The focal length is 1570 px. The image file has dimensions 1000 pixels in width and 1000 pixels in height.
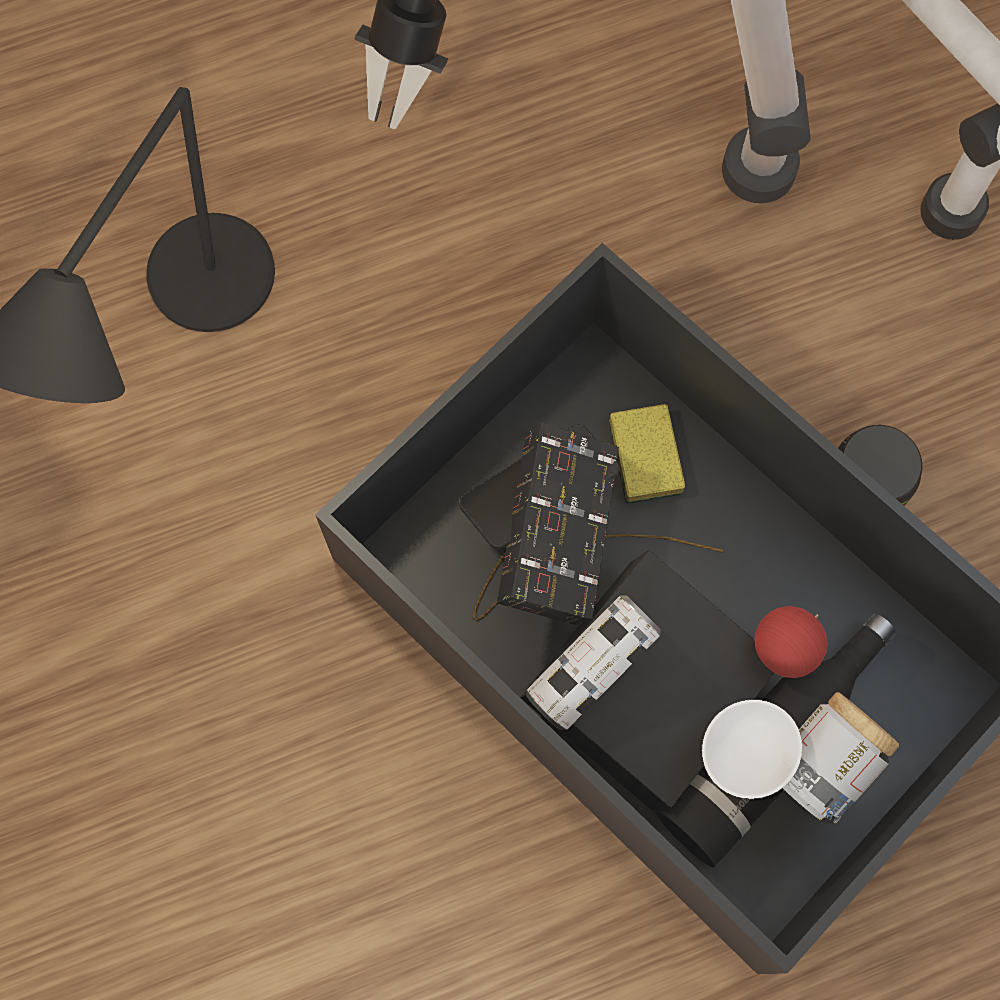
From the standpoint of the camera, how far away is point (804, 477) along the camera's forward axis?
1.61 metres

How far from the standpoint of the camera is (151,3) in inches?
73.29

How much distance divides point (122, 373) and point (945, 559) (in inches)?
35.08

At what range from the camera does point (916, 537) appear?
150.7cm

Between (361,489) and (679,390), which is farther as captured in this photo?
(679,390)

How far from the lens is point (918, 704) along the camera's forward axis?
1615 millimetres

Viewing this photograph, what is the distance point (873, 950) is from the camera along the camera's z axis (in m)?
1.55

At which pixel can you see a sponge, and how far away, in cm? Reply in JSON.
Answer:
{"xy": [647, 453], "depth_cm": 166.6}

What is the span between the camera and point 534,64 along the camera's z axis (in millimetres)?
1838

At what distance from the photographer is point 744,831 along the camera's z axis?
1.53m

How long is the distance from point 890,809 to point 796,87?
0.74 meters

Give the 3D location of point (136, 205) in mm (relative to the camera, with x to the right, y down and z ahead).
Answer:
(-413, -335, 1784)

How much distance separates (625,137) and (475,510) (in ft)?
1.71

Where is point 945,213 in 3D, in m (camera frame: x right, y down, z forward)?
(0.494, -0.318, 1.742)

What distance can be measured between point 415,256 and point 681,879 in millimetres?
747

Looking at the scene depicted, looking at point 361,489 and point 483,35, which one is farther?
point 483,35

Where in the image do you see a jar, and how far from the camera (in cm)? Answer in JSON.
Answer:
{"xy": [838, 758], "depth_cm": 144.6}

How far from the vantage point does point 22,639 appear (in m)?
1.64

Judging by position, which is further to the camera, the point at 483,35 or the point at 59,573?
the point at 483,35
